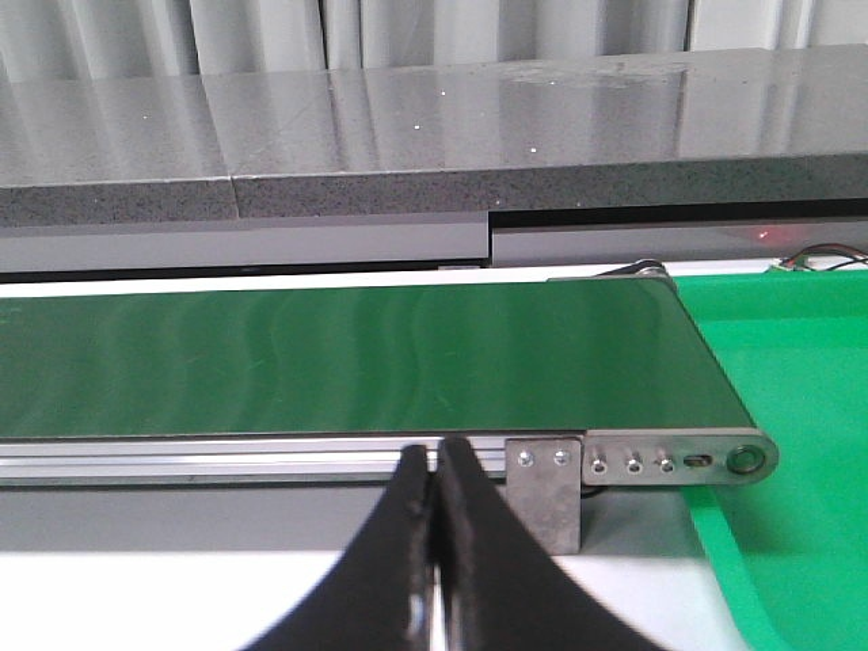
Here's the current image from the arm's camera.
Distance from the fingertips to the metal bracket at (544, 467): 19.2 centimetres.
